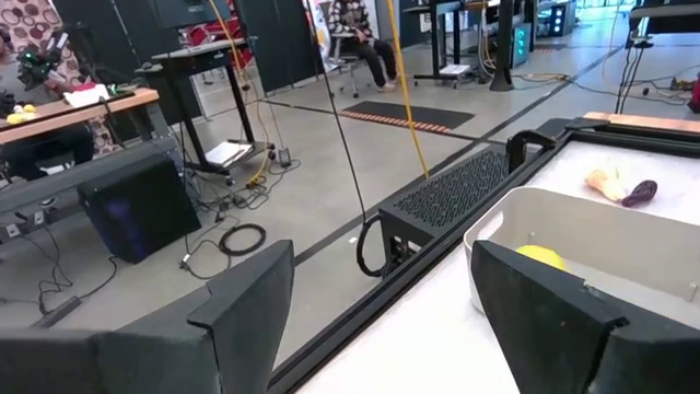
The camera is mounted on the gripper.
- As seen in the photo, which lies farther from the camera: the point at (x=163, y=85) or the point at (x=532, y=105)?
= point at (x=532, y=105)
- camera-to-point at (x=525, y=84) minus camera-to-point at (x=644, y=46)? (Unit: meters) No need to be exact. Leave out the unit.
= 2.8
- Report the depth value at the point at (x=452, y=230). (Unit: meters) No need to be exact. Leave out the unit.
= 0.5
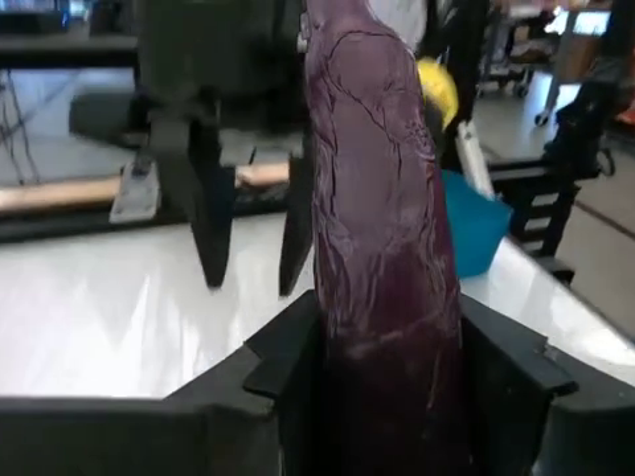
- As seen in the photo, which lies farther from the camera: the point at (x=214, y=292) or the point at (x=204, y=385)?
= point at (x=214, y=292)
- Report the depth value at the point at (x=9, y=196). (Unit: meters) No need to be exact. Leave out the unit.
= 0.6
